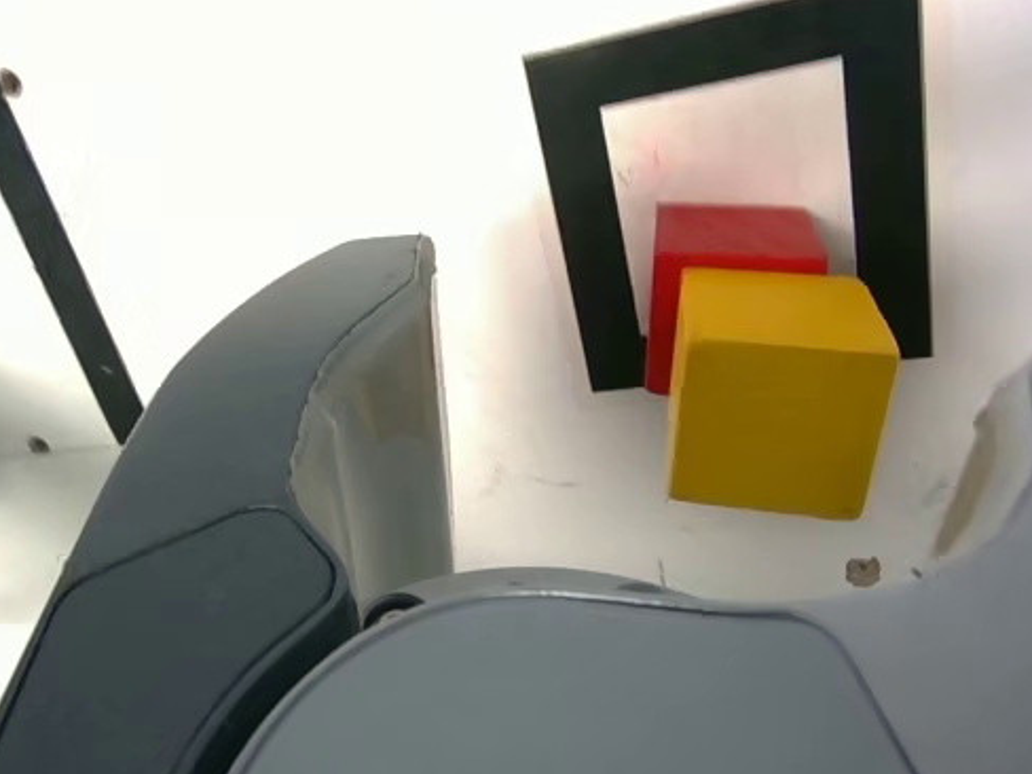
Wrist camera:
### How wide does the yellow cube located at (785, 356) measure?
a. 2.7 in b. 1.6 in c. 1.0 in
b. 1.6 in

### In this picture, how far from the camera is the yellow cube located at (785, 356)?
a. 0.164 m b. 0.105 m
a. 0.164 m

